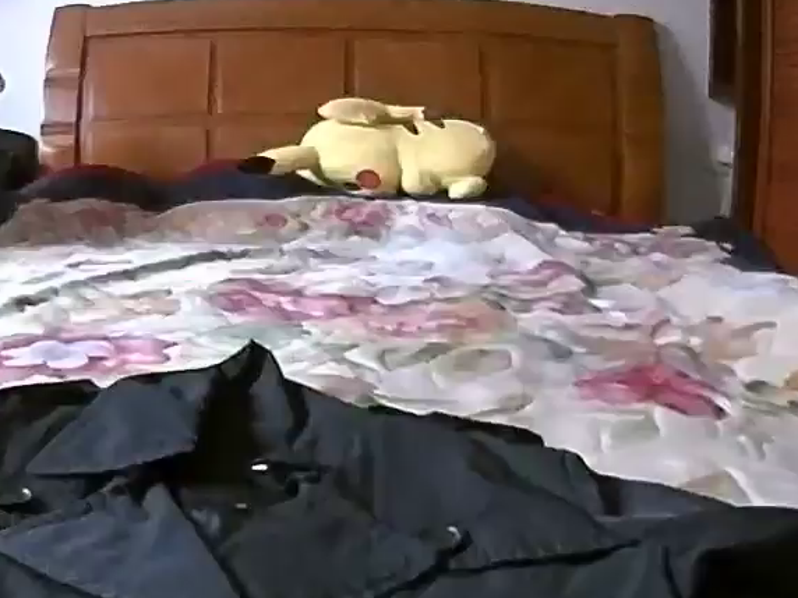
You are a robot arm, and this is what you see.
Would the wooden headboard at pixel 148,85 need to be nudged right or left to be horizontally centred in the image?
Answer: right
Relative to the wooden headboard at pixel 148,85, is the yellow plush toy on the left or the right in the image?
Answer: right
